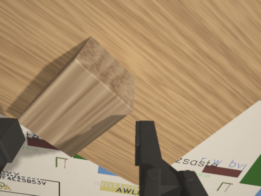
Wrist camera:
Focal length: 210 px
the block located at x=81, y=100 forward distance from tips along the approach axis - 19mm
